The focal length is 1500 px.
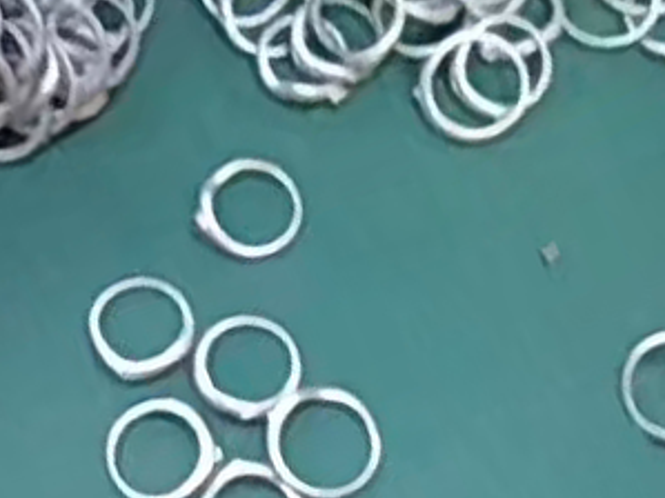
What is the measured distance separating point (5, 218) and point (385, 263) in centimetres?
7.9

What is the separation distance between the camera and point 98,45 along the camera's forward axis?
1.027 feet

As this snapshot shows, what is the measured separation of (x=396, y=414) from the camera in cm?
29.7

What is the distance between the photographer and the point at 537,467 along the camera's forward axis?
11.64 inches

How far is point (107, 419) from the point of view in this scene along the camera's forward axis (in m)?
0.29

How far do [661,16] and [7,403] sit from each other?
0.530 ft

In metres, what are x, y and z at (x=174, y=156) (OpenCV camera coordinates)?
(-0.033, -0.019, 0.312)

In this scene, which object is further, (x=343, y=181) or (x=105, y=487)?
(x=343, y=181)

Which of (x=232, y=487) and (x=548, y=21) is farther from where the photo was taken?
(x=548, y=21)

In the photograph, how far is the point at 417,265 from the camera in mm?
309

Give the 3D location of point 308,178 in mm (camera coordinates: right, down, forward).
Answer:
(-5, -15, 313)

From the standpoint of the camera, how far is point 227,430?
291mm

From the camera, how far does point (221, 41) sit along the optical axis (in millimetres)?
323

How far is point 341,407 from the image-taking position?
0.968 ft

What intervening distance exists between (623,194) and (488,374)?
0.162 ft

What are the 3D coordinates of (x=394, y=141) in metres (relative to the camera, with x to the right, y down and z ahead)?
(0.013, -0.023, 0.318)

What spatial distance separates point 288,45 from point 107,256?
61 mm

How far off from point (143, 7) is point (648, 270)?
4.70 inches

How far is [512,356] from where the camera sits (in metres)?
0.30

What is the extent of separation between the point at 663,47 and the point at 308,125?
78mm
